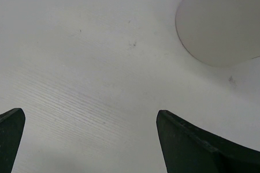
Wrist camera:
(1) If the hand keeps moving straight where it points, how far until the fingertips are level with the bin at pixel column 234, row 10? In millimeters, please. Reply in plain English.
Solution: The fingertips would draw level with the bin at pixel column 234, row 10 after a forward move of 163mm.
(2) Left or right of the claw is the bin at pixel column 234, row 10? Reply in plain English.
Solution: For alignment with the bin at pixel column 234, row 10, the direction of travel is right.
